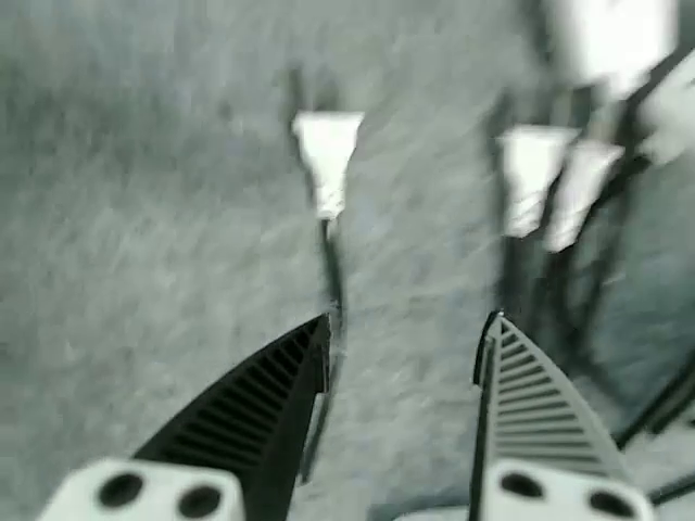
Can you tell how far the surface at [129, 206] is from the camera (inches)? 7.5 in
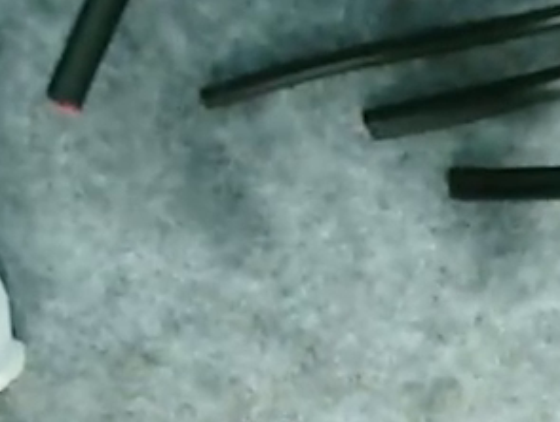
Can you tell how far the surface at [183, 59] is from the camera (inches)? 5.4 in
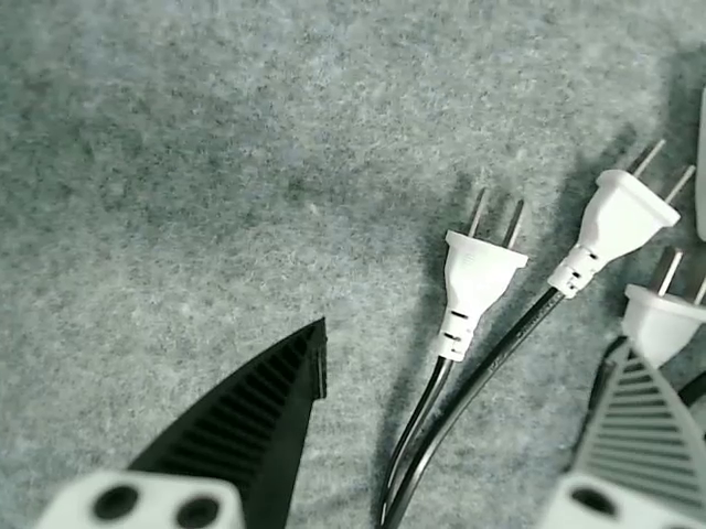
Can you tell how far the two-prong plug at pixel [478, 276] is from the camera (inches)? 5.8 in
